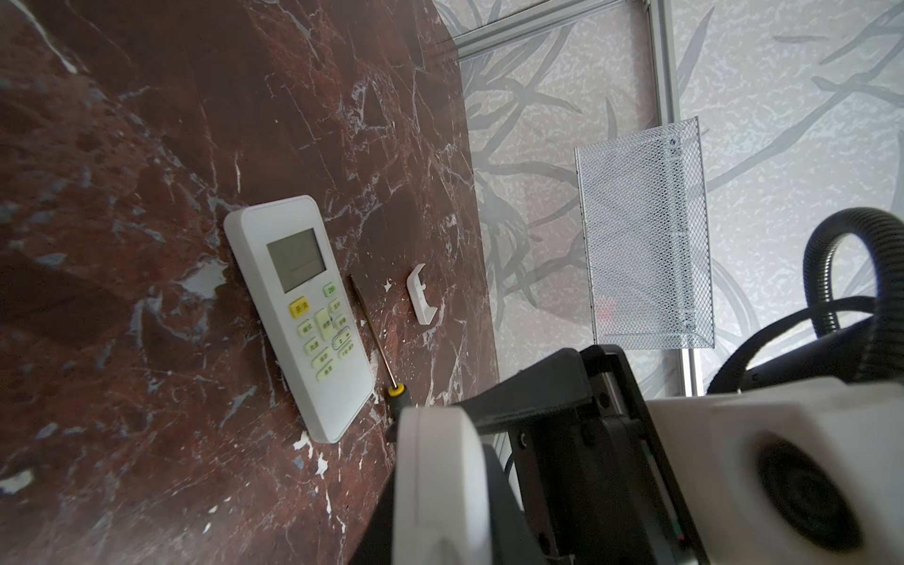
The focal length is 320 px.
Q1. Horizontally, is the gripper to the left or right of the white remote control located at (274,232) in the frame?
A1. Right

Q2. Against the white remote control located at (274,232), is the screwdriver located at (400,391) down or up in the picture?
A2. Down

Q3. If I jog the gripper right, will it be heading away from the screwdriver located at (400,391)? Write 1 for yes and 0 for no.
A3. 1

Q4. From the camera's viewpoint, does the screwdriver located at (400,391) sit closer or farther than the white remote control located at (274,232)?
A4. Farther

